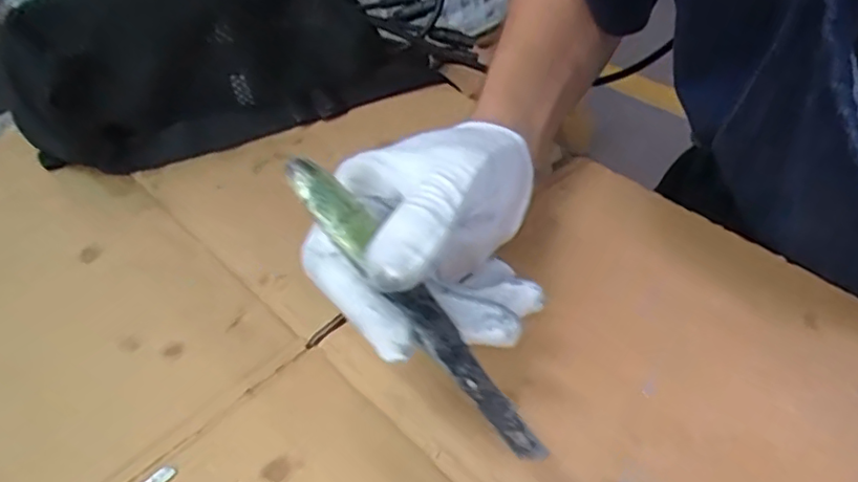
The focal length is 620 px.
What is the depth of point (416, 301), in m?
0.21
